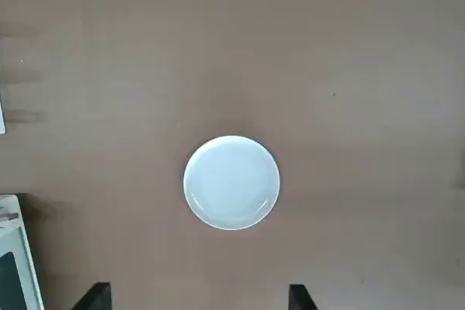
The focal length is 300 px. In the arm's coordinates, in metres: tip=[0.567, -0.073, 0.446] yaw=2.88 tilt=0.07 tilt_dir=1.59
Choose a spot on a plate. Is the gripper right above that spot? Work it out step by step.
Plate: pixel (230, 174)
Spot straight below the gripper: (213, 173)
Error right in the picture ≈ 0.035 m
Error up in the picture ≈ -0.003 m
Picture right, in the arm's axes = (cos(yaw), sin(yaw)) = (cos(2.88), sin(2.88)) = (-0.966, 0.259)
Picture up, in the arm's axes = (-sin(yaw), cos(yaw)) = (-0.259, -0.966)
Move = error right × picture right + error up × picture up = 0.035 × (-0.966, 0.259) + (-0.003) × (-0.259, -0.966) = (-0.033, 0.012) m
Goal = tip + move = (0.567, -0.073) + (-0.033, 0.012) = (0.534, -0.061) m
Distance to move = √((-0.033)² + 0.012²) = 0.035 m
Lined up (within 0.02 m)? 0.035 ≥ 0.02, so no
